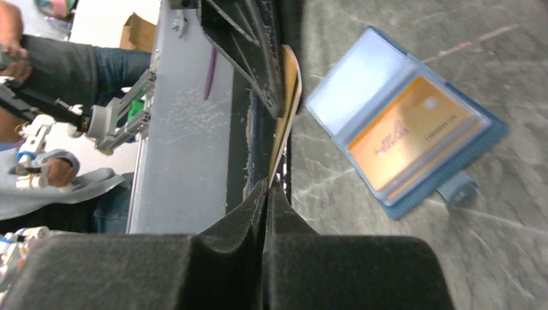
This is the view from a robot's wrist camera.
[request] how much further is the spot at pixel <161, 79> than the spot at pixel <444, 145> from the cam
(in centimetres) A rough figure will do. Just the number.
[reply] 53
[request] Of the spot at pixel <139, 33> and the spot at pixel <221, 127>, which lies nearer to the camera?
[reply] spot at pixel <221, 127>
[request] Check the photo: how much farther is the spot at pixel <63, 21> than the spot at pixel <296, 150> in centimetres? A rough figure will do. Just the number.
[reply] 208
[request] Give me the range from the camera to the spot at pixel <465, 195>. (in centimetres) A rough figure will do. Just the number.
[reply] 20
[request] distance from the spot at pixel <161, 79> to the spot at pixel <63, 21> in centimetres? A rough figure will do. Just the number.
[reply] 248
